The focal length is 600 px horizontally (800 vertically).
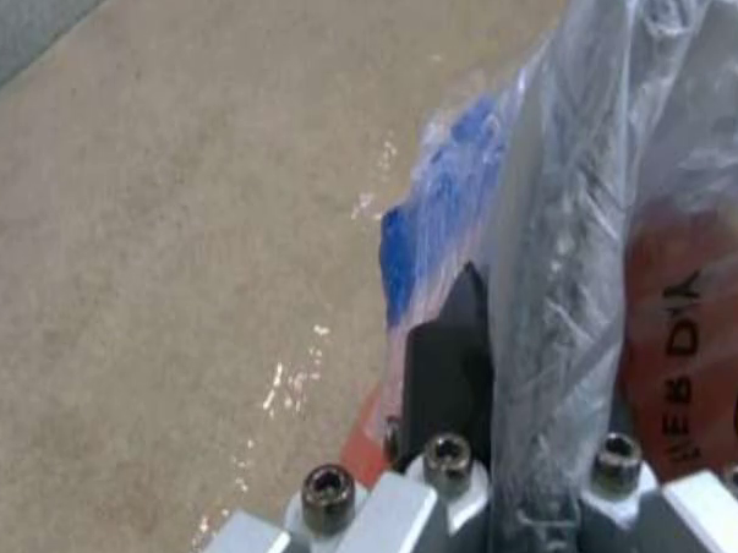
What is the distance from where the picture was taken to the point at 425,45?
83.7cm

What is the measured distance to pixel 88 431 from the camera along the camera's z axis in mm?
517

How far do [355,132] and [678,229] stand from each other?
22.95 inches

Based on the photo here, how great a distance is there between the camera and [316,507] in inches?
3.55

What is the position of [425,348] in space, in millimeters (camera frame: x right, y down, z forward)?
(11, 10, 115)

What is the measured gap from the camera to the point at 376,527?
0.08 metres

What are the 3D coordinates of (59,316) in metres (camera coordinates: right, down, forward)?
(-0.288, 0.029, 0.595)

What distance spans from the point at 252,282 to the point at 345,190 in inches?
5.29

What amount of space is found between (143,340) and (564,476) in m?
0.53

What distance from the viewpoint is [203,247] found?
0.63 metres

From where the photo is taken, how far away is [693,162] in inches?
5.81

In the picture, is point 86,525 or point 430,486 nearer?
point 430,486

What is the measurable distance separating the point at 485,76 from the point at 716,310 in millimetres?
635

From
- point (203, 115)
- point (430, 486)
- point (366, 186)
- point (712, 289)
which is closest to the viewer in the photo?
point (430, 486)

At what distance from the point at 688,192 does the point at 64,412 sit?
51.6 cm

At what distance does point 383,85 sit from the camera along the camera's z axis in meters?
0.79

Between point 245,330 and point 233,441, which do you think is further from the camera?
point 245,330

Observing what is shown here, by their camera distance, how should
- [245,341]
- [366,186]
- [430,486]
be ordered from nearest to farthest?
[430,486] < [245,341] < [366,186]

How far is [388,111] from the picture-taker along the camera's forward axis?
750mm

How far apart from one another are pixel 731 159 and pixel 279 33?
79.7 cm

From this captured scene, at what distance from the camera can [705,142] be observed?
0.14 m

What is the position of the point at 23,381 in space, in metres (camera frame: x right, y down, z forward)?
(-0.298, 0.069, 0.552)

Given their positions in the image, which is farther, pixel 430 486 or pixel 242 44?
pixel 242 44
